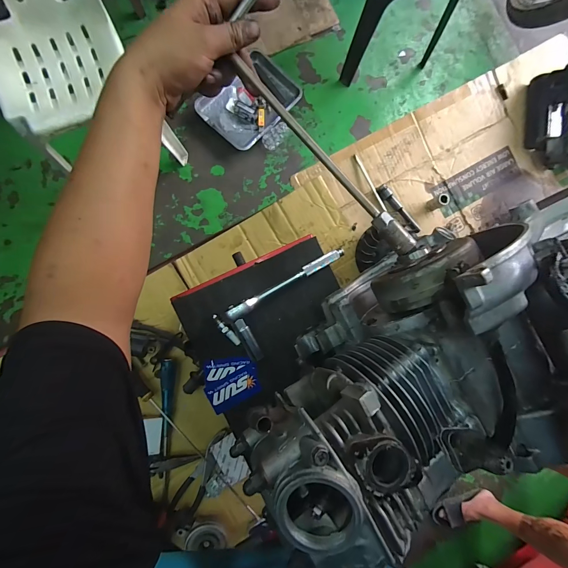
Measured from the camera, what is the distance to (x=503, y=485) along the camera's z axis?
4.350 ft

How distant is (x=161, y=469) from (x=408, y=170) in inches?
29.91

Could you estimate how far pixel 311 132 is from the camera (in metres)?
1.316

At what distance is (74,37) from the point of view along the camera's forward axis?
90.1 cm

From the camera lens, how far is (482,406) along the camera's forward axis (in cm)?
25.5

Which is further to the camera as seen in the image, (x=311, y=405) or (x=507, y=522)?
(x=507, y=522)

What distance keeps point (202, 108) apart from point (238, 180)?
32.6cm

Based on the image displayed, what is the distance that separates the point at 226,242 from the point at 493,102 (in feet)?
2.095

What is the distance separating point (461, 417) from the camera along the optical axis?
25.4cm

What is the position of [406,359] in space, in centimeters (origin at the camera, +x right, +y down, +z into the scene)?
(10.5, 6.5, 25.3)

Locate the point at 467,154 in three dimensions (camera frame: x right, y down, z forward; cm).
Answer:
(39.0, -27.5, 62.8)

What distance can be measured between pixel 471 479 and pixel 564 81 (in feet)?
4.950

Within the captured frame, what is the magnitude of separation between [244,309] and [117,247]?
175 mm

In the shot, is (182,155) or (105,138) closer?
(105,138)

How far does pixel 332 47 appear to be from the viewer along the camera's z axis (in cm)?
134.2

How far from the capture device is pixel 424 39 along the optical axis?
1.352 meters

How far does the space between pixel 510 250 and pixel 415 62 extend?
5.191 feet

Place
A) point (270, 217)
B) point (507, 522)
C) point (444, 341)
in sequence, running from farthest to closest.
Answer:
point (507, 522)
point (270, 217)
point (444, 341)

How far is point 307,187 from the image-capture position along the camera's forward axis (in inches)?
22.83

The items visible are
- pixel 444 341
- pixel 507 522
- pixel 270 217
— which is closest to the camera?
pixel 444 341

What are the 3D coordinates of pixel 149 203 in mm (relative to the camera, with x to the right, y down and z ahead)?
(-136, -82, 300)

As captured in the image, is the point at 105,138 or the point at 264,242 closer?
the point at 105,138

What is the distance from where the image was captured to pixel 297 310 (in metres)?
0.434
